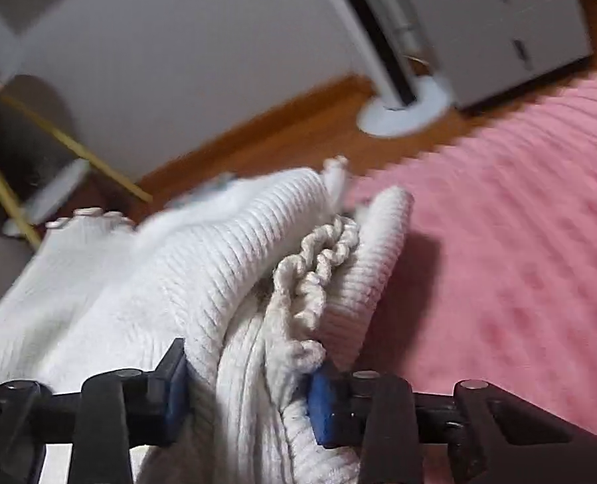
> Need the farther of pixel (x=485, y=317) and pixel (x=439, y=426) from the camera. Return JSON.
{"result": "pixel (x=485, y=317)"}
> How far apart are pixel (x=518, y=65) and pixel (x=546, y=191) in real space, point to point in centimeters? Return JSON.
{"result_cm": 103.6}
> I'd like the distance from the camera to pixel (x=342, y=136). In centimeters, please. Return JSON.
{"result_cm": 142.5}
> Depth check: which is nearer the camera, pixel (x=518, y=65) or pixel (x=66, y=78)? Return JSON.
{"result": "pixel (x=518, y=65)"}
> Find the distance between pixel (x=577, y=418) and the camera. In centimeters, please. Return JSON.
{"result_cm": 13.5}
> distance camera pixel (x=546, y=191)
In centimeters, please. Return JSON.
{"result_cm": 20.9}
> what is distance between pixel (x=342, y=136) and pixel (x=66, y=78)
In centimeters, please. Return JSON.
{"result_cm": 98.8}
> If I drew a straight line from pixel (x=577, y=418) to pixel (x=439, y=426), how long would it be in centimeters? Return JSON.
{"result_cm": 8.4}
